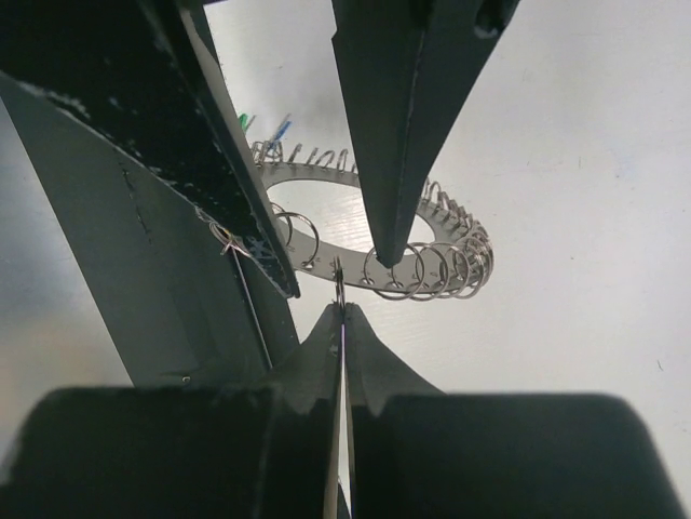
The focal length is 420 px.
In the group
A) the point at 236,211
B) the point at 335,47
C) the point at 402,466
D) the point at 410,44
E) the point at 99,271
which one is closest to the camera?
the point at 402,466

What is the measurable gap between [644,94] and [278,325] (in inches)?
14.26

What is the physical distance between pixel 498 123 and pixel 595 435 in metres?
0.345

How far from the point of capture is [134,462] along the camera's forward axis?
0.030m

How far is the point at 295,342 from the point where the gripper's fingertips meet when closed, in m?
0.263

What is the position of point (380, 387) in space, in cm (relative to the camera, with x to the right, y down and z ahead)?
(0.6, 2.3, 7.9)

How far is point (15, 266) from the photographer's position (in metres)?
0.363

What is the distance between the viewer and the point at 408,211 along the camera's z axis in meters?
0.112

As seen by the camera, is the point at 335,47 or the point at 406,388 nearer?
the point at 406,388

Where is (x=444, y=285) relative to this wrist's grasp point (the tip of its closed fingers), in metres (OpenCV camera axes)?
(0.041, -0.009, 0.020)

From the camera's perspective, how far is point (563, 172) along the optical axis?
0.351 metres

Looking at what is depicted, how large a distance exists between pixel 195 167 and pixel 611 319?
1.431 ft

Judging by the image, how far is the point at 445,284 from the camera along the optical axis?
16.9 centimetres

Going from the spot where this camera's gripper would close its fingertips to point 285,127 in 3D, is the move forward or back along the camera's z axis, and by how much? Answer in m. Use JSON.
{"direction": "forward", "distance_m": 0.183}

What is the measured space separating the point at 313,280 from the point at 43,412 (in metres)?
0.346

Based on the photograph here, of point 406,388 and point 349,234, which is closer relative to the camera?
point 406,388

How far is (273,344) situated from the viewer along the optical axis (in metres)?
0.402

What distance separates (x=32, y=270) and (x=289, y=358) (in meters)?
0.374

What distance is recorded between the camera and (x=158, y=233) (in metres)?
0.354

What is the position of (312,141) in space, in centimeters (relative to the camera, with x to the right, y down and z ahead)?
(-2.7, -9.9, 33.6)

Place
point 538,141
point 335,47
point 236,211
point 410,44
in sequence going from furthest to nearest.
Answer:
1. point 538,141
2. point 335,47
3. point 236,211
4. point 410,44

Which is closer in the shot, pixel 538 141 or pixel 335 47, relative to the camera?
pixel 335 47

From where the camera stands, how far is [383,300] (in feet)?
1.271

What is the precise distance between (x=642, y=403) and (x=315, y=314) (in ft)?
1.172

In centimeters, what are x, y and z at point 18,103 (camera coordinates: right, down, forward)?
(-24.8, -12.2, 31.6)

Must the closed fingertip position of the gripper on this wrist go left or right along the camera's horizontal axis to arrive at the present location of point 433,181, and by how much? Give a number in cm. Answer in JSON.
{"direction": "right", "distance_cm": 7.3}

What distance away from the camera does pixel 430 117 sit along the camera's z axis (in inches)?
3.31
